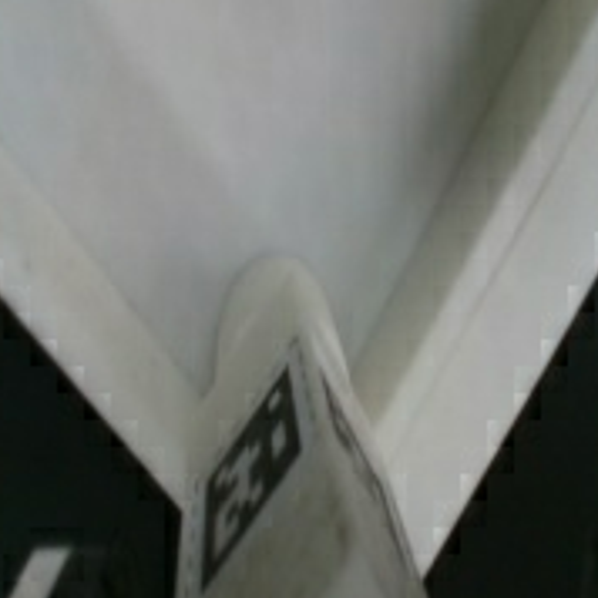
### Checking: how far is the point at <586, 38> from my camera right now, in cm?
12.0

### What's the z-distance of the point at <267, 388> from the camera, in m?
0.104

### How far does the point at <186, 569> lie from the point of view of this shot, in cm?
9.3

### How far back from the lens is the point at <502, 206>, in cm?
12.4

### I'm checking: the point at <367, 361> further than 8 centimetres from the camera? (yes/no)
Yes.

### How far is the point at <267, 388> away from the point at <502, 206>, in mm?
62

